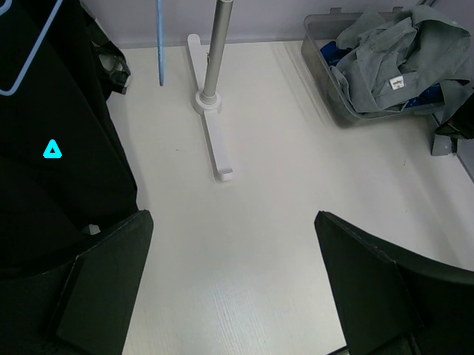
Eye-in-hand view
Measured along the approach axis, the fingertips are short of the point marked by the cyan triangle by fourteen centimetres.
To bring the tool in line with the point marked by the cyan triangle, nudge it left.
